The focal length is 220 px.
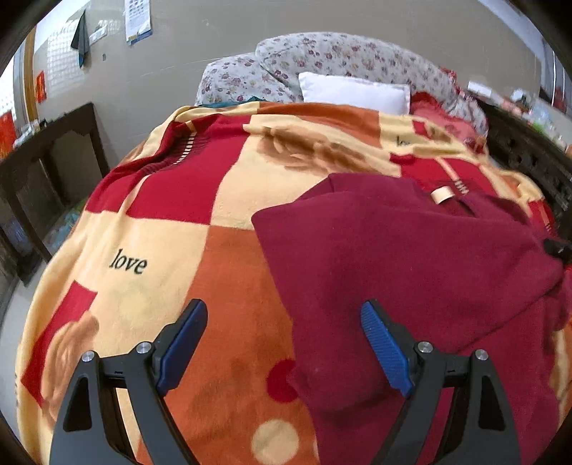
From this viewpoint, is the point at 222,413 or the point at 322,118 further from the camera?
the point at 322,118

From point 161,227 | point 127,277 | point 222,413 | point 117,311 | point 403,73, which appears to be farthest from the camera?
point 403,73

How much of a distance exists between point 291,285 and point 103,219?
0.257 meters

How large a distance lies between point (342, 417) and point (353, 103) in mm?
752

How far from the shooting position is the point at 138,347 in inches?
2.58

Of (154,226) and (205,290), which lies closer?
(205,290)

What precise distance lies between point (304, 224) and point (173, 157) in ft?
0.986

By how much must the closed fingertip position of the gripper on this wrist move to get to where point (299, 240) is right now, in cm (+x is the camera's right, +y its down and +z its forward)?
(1.1, -3.5, 2.3)

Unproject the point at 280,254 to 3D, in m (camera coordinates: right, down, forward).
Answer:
(-0.003, 0.009, 0.154)

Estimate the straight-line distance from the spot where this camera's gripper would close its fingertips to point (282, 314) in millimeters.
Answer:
33

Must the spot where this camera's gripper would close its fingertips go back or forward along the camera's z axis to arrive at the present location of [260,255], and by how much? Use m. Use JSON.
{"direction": "forward", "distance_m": 0.052}

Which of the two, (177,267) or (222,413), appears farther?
(177,267)

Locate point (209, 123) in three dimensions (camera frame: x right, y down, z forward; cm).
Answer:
(-13.8, -21.5, 34.5)

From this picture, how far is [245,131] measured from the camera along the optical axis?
0.300m

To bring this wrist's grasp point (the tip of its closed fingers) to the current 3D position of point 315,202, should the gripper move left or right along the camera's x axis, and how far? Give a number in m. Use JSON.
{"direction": "right", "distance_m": 0.024}

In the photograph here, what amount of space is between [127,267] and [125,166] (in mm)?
214

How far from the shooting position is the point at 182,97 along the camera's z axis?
35.66 inches

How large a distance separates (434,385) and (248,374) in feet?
0.389

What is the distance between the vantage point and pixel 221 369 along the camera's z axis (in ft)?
0.418

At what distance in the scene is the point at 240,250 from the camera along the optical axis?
0.606 ft

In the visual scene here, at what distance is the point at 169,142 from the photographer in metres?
0.327

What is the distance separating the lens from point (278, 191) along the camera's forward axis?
0.692 ft

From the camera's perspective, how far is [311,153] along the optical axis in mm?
275

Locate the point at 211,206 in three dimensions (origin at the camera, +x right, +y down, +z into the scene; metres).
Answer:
(-0.072, -0.034, 0.206)

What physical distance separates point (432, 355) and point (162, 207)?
9.99 inches

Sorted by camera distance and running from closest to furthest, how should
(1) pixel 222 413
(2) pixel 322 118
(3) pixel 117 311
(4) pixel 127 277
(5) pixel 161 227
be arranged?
(1) pixel 222 413 → (3) pixel 117 311 → (4) pixel 127 277 → (5) pixel 161 227 → (2) pixel 322 118

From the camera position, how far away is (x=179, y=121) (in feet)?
1.089
